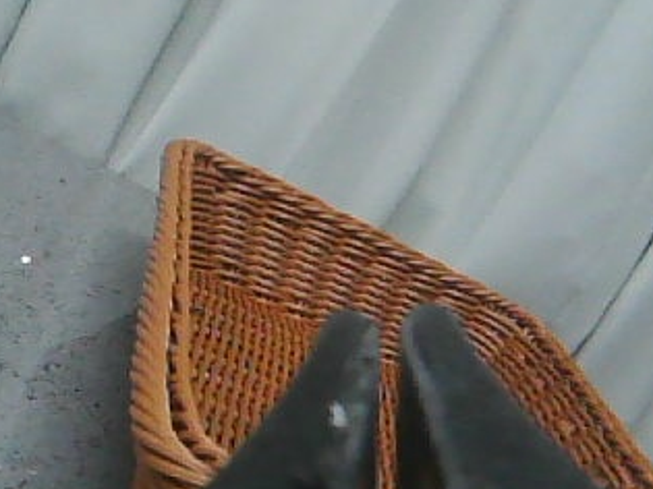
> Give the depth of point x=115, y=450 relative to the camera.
35.8 centimetres
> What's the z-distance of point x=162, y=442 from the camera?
24.2 centimetres
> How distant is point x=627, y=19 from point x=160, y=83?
29.7 centimetres
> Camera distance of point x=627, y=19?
63.3 centimetres
